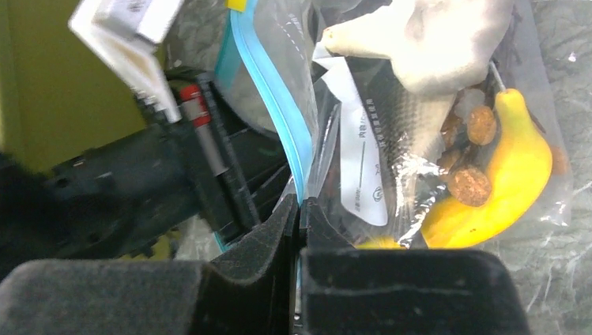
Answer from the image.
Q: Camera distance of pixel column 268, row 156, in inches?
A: 8.8 in.
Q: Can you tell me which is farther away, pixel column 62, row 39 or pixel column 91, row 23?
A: Pixel column 62, row 39.
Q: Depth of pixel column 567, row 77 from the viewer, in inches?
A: 8.8 in.
